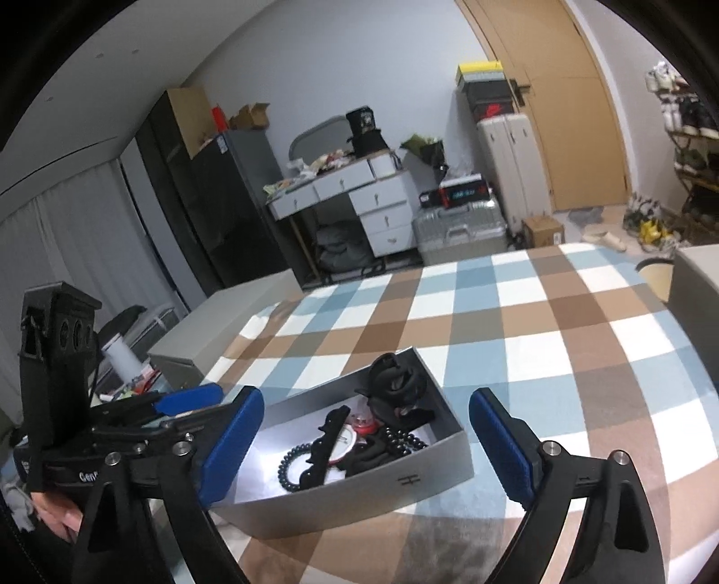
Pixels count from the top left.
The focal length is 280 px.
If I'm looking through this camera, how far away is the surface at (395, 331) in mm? Close to 368 millimetres.
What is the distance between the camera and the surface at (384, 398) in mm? 196 millimetres.
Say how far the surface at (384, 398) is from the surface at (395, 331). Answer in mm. The distance is about 178 millimetres.
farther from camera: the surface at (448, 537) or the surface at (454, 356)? the surface at (454, 356)
